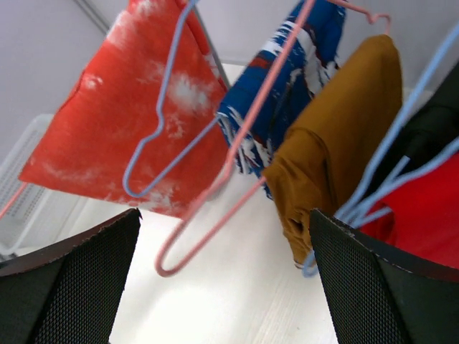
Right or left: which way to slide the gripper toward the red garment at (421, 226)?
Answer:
Right
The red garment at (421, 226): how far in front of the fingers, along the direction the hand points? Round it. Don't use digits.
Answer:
Three centimetres
